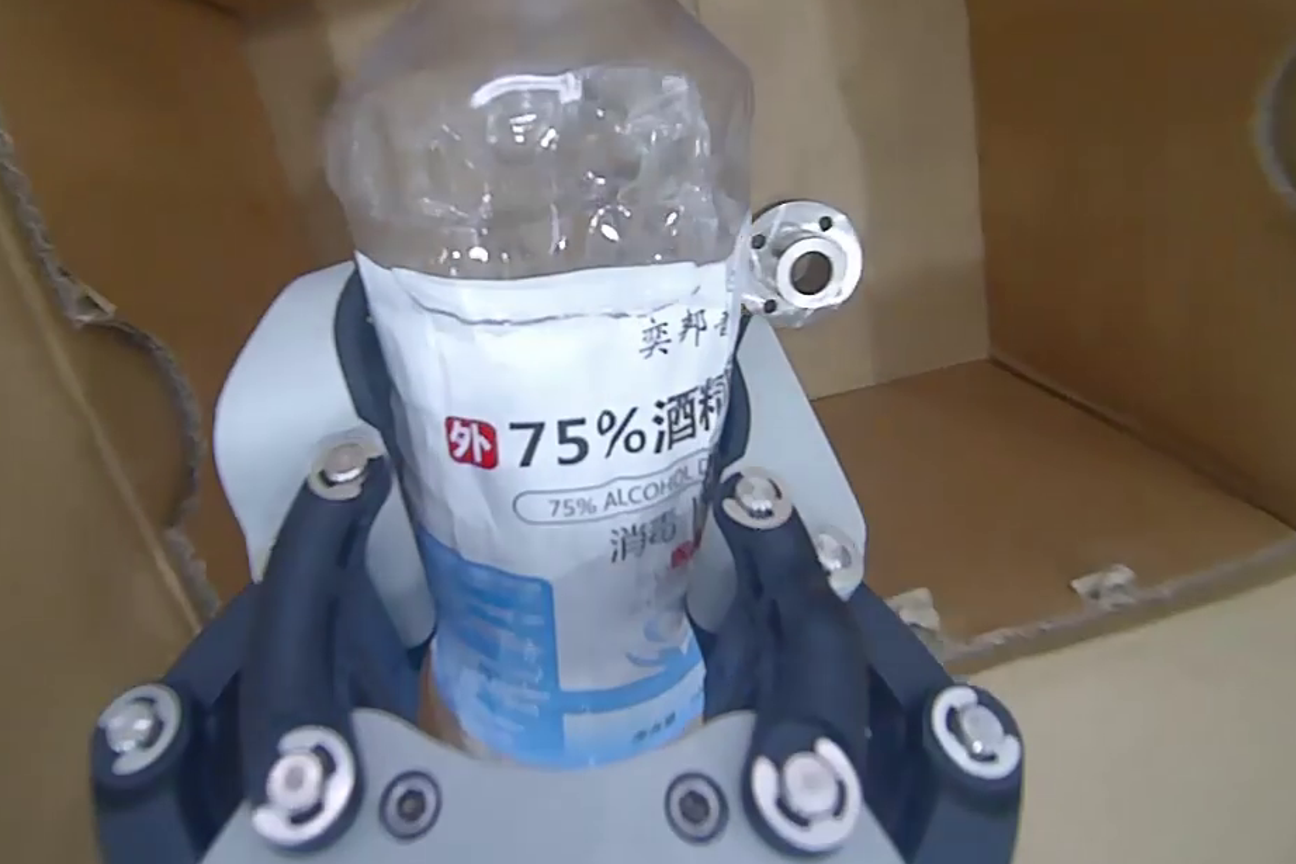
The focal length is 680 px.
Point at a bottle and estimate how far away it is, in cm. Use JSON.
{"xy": [536, 153], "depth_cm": 8.2}
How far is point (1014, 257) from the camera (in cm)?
27.6
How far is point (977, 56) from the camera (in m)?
0.266
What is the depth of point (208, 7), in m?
0.235
